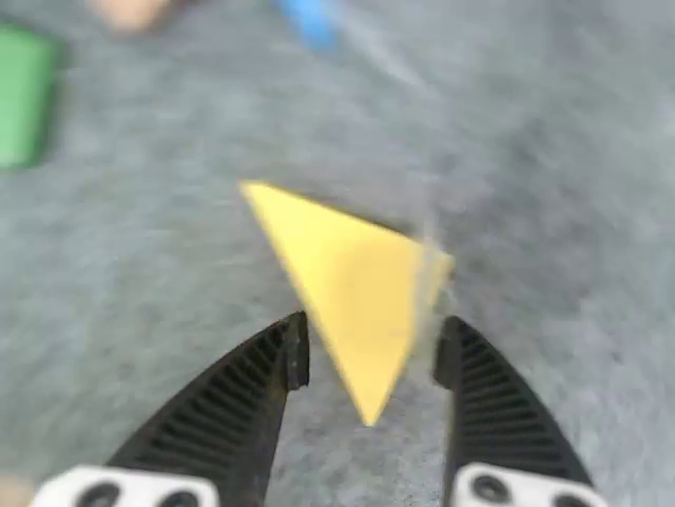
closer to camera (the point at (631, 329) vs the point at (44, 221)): point at (44, 221)
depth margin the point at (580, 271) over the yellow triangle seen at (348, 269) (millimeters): 30
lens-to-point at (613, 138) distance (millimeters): 171
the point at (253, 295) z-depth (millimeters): 164
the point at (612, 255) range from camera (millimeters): 185
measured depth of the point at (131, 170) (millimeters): 146
